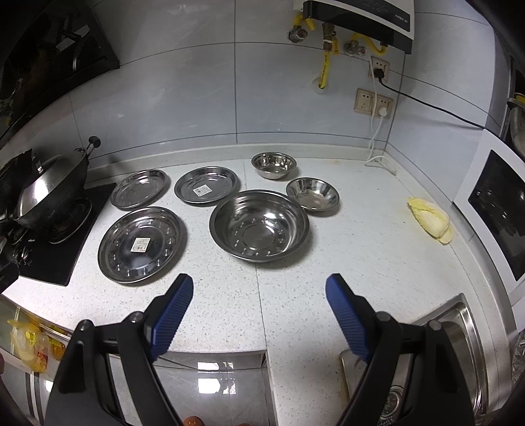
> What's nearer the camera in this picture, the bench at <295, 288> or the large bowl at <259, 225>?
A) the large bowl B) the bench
B) the bench
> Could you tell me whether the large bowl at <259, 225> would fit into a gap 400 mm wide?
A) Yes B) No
A) Yes
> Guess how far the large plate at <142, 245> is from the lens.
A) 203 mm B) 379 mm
B) 379 mm
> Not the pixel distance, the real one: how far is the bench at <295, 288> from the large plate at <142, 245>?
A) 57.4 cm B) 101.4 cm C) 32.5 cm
C) 32.5 cm
